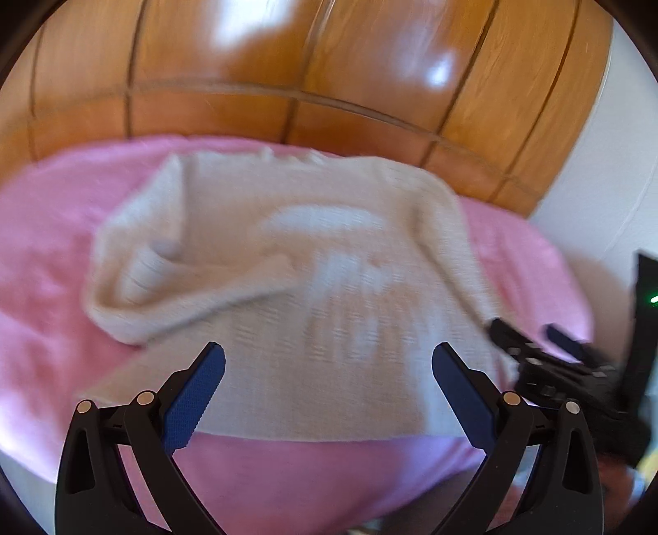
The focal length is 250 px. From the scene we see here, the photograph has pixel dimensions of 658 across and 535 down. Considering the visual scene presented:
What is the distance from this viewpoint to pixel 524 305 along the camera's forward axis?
15.09 inches

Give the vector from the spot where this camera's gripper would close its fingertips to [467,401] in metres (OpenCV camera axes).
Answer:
(0.049, 0.009, -0.057)

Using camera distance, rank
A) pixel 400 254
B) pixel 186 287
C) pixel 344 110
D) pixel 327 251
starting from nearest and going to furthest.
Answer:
pixel 186 287
pixel 327 251
pixel 400 254
pixel 344 110

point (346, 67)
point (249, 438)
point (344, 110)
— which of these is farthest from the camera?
point (344, 110)

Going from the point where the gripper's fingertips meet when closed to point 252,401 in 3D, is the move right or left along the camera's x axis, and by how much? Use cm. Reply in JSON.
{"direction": "left", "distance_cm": 5.2}

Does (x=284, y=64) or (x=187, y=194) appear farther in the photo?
(x=284, y=64)

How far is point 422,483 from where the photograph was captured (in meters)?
0.142

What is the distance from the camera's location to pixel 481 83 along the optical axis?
44.7cm

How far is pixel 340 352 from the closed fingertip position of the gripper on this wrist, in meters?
0.073

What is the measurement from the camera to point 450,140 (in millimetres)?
585

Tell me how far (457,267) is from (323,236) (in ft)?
0.649

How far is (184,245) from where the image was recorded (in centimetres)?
22.9

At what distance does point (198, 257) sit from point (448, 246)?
33.5 cm

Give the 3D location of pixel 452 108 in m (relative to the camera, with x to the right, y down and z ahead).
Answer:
(0.317, -0.435, 0.507)

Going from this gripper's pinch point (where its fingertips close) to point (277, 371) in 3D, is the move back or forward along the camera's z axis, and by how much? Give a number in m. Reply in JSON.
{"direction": "forward", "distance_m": 0.043}

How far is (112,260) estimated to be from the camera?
7.26 inches

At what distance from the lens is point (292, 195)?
0.344 m

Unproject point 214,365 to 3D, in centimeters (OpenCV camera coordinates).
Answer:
(-4.8, 3.7, 9.5)

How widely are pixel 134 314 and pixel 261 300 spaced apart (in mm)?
101

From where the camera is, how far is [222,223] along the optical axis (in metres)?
0.266

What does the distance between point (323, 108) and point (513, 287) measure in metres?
0.534

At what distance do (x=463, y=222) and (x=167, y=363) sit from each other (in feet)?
1.516

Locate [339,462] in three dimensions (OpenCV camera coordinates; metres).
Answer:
(0.006, 0.127, 0.141)

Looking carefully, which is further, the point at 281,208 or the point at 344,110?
the point at 344,110

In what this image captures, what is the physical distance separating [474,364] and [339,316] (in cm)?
16.3

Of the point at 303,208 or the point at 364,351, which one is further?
the point at 303,208

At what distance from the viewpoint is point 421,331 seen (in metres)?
0.245
